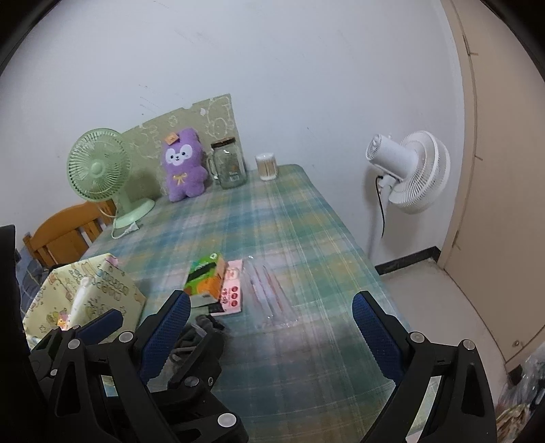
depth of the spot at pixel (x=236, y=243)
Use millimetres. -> 358 mm
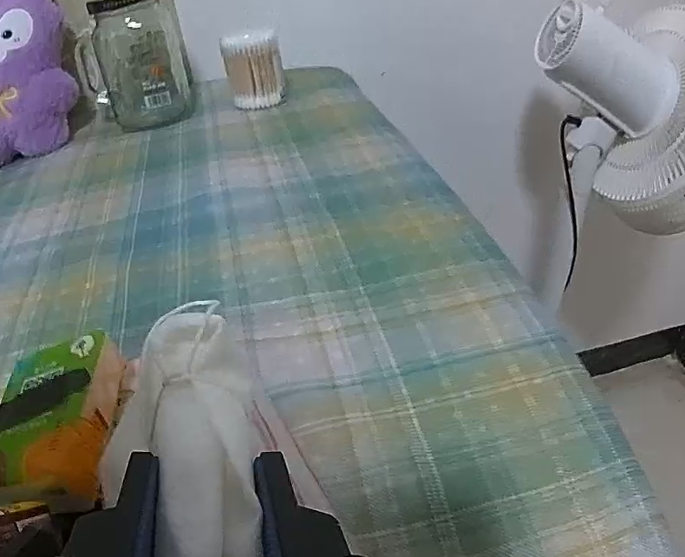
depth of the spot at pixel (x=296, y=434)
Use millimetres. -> 198 mm
